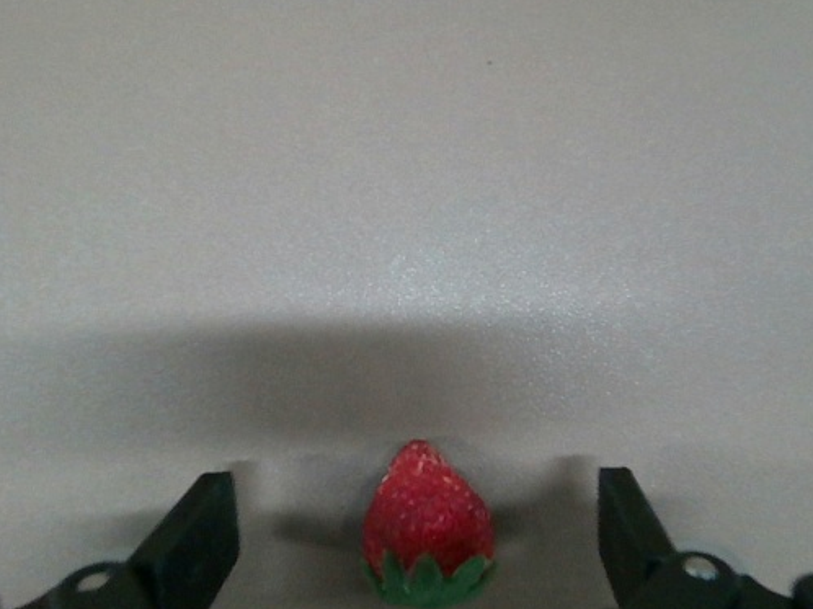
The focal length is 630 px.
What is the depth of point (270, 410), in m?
0.17
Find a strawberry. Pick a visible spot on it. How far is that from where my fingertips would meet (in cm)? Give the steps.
Where the fingertips would meet: at (419, 497), depth ≈ 16.4 cm
Strawberry: at (426, 526), depth ≈ 14.7 cm
Forward = object depth − fingertip depth = 14.7 − 16.4 = -1.7 cm
Right of the fingertips ≈ 0.3 cm
Down from the fingertips ≈ 0.1 cm
Total distance = √(forward² + right² + down²) = √((-1.7)² + 0.3² + 0.1²) = 1.7 cm
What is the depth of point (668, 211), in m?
0.18
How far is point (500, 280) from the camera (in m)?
0.17
